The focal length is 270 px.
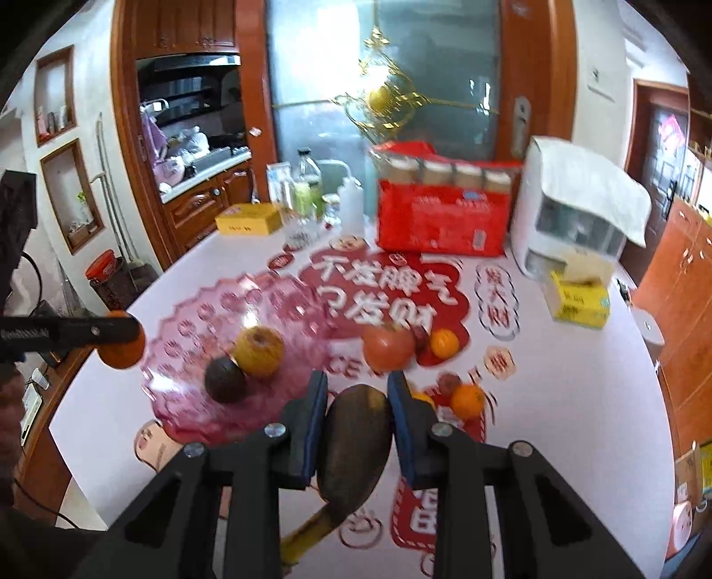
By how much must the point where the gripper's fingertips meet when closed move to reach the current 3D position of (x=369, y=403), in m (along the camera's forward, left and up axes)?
(-0.031, -0.003, 0.000)

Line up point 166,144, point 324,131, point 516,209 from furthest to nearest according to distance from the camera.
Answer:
point 166,144 > point 324,131 > point 516,209

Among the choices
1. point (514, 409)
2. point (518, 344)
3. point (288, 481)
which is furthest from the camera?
point (518, 344)

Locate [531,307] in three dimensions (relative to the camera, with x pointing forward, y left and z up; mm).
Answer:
(441, -332, -1)

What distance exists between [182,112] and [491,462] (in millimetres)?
2458

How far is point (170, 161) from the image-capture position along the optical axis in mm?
1081

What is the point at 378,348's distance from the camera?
335 millimetres

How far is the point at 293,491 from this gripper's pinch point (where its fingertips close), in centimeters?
21.3

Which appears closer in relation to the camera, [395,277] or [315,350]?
[315,350]

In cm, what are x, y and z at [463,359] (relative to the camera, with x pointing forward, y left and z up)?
(36.9, -15.4, -7.7)

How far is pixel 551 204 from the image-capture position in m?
0.386

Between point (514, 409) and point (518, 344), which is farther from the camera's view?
point (518, 344)

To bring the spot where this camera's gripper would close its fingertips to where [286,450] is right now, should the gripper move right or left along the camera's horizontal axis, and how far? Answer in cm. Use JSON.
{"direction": "left", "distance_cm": 2.3}

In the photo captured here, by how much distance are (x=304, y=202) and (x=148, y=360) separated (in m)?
0.512

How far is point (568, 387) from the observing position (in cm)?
31.1

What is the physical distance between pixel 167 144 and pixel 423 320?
6.208ft

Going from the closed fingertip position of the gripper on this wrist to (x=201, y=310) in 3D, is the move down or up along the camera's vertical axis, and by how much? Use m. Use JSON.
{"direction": "up", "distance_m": 0.030}

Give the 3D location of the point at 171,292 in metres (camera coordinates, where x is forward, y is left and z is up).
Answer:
(0.505, 0.413, 0.032)

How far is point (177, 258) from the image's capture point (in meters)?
1.224

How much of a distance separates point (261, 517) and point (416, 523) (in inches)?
10.11

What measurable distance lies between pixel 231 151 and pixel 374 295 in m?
1.787

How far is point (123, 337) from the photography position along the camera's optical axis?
0.447 ft

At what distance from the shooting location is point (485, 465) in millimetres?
62

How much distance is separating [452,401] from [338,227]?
1.681ft

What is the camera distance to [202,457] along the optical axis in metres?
0.063

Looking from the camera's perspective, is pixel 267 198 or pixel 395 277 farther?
pixel 267 198

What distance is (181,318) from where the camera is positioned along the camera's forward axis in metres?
0.364
